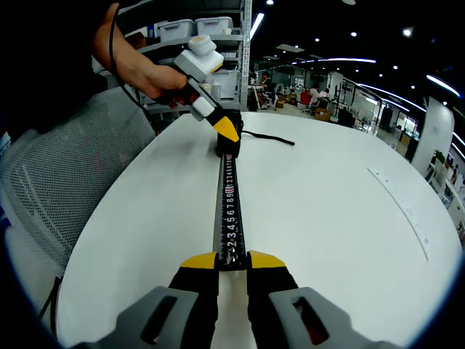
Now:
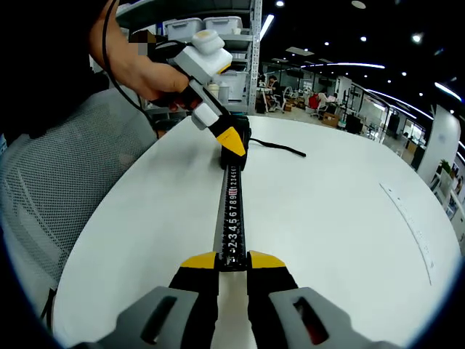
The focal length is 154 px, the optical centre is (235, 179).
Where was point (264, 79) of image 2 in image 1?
[256, 77]
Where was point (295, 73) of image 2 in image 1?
[286, 69]
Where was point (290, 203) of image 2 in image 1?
[281, 182]
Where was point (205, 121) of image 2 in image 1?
[203, 112]
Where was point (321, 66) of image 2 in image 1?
[312, 62]
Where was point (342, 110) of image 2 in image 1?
[334, 105]
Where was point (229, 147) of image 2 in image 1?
[224, 134]
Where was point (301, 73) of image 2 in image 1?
[293, 70]
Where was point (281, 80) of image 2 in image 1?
[272, 77]
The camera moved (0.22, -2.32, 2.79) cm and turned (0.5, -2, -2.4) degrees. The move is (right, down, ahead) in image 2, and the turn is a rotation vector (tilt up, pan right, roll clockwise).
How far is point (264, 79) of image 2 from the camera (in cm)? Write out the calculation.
In image 1: (256, 77)
Lens distortion: too large to triangulate
Estimated depth ≈ 382.3 cm
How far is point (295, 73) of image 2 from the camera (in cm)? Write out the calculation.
In image 1: (286, 69)
Lens distortion: too large to triangulate
Estimated depth ≈ 473.8 cm
